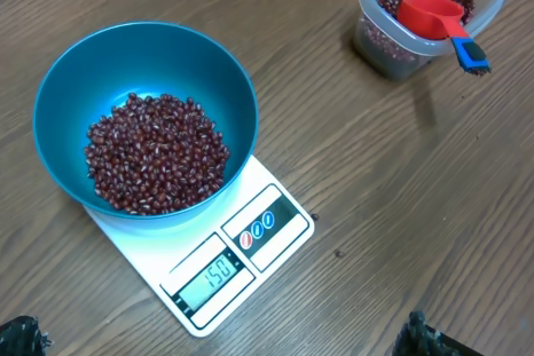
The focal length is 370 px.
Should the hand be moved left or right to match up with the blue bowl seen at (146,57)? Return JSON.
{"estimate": "left"}
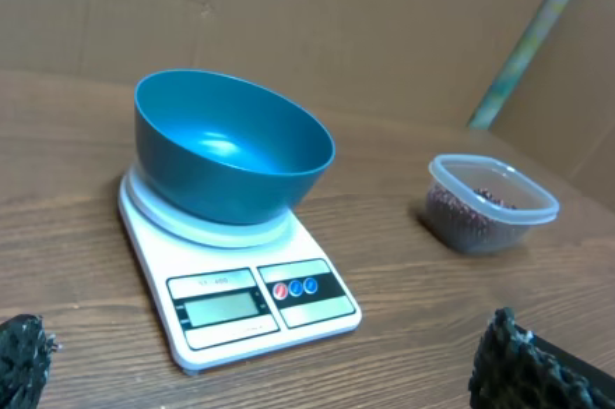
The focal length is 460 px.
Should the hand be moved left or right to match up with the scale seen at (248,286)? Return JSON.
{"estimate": "left"}
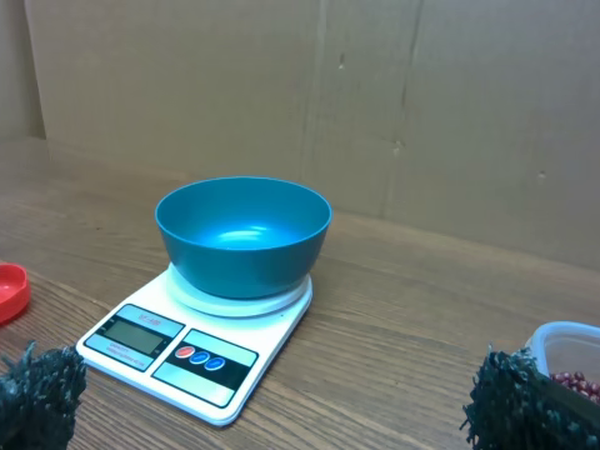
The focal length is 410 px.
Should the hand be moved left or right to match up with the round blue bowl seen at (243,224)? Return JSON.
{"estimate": "left"}
